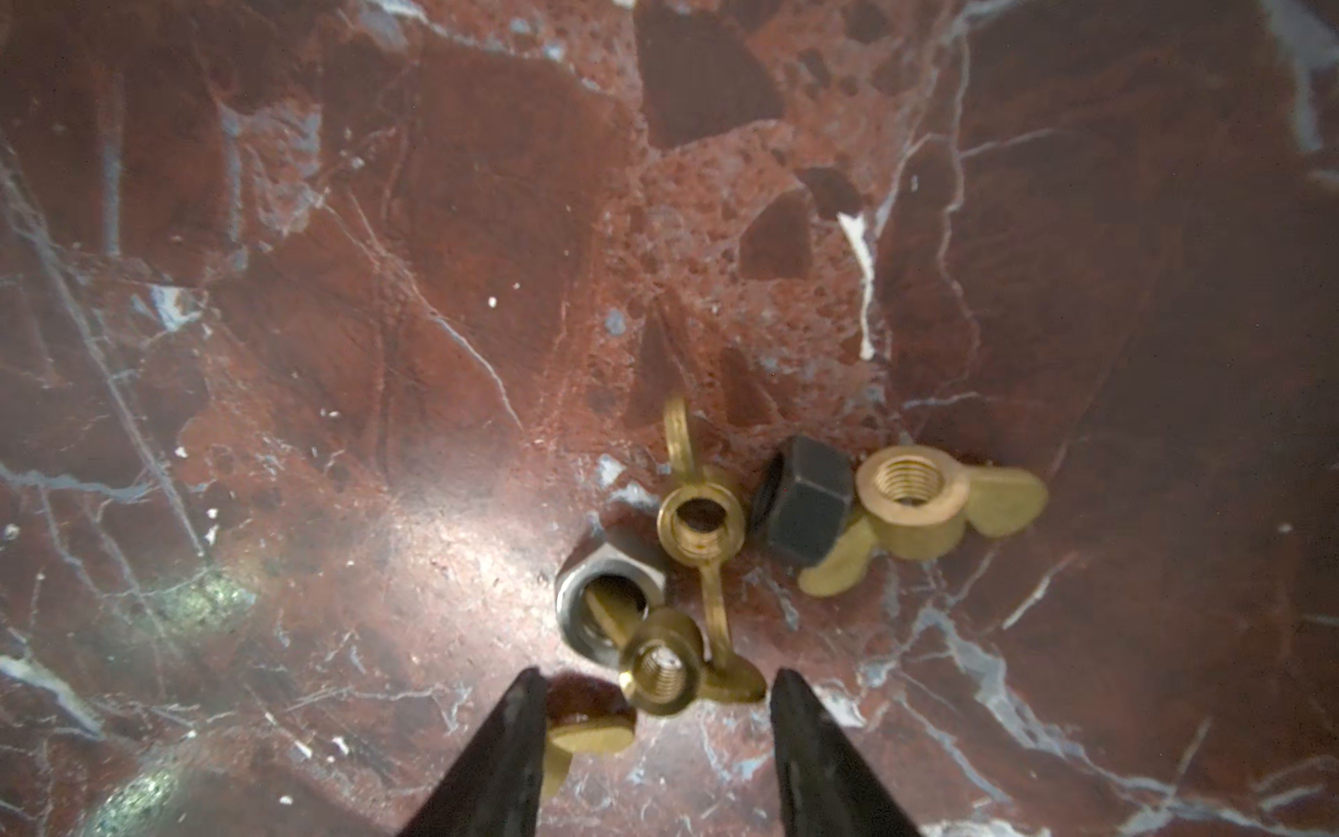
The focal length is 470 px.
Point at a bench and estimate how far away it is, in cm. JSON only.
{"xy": [362, 291], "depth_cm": 10.4}
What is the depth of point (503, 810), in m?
0.070
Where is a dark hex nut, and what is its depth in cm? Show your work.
Position in the image: (802, 508)
Opposite edges: (777, 556), (832, 447)
Apparent size = sqrt((832 - 777)^2 + (556 - 447)^2) = 122 px
Real size ≈ 2.1 cm
Depth = focal length * real size / apparent size = 470 * 2.1 / 122 = 8.1 cm
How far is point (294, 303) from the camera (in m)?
0.106
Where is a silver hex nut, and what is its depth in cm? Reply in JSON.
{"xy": [571, 610], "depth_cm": 9.7}
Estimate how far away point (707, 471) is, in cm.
9.8
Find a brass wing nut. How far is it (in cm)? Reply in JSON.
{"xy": [662, 673], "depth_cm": 8.7}
